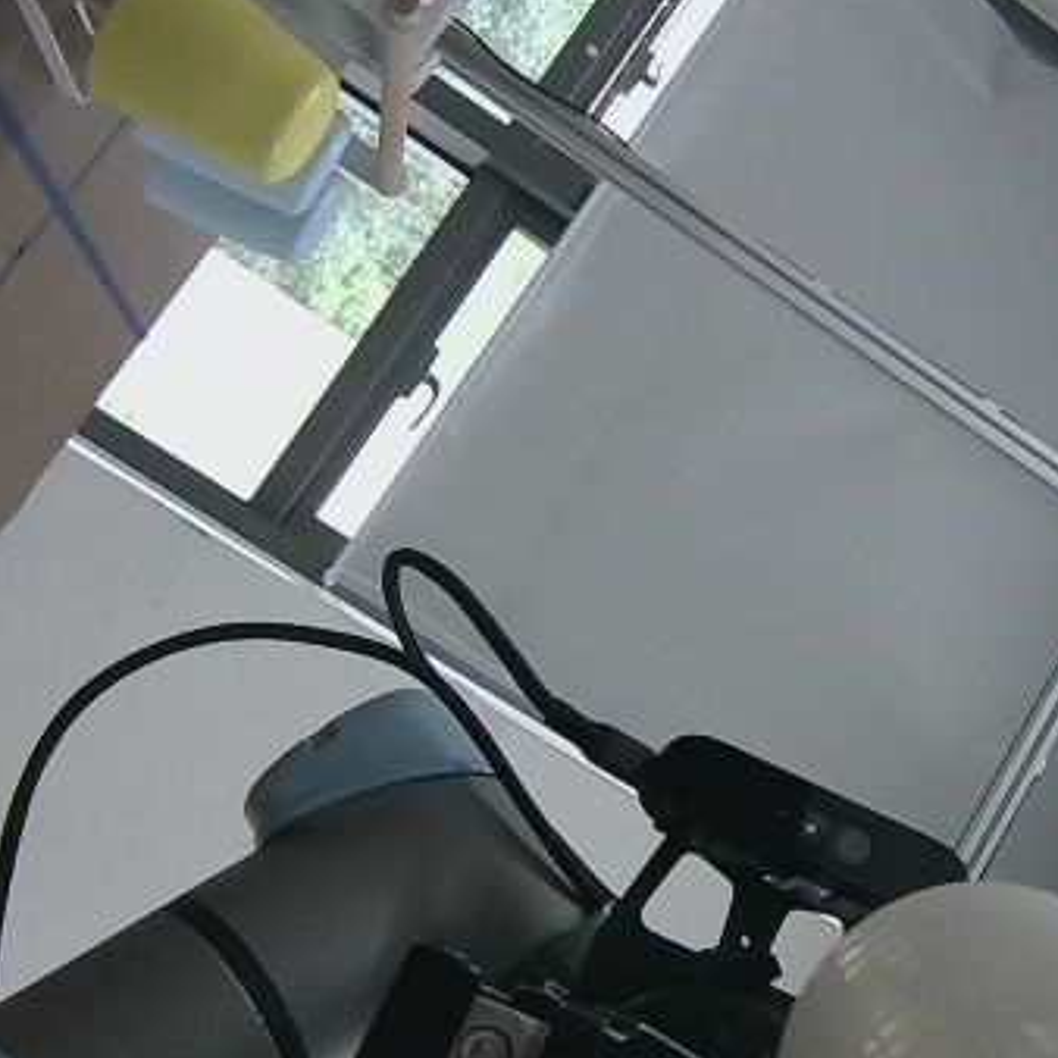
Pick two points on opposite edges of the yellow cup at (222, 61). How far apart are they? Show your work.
Physical span: about 6.4 cm
Opposite edges: (183, 138), (253, 2)
Span in pixels = sqrt((253 - 183)^2 + (138 - 2)^2) = 153 px
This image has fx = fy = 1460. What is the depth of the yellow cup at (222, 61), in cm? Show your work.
Distance from the camera = focal length * physical span / span in pixels = 1460 * 6.4 / 153 = 61.1 cm
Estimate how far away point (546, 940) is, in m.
0.485
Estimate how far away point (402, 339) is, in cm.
274.1
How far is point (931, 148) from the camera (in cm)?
287.3
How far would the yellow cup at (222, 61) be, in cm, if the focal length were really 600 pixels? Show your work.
Distance from the camera = focal length * physical span / span in pixels = 600 * 6.4 / 153 = 25.1 cm
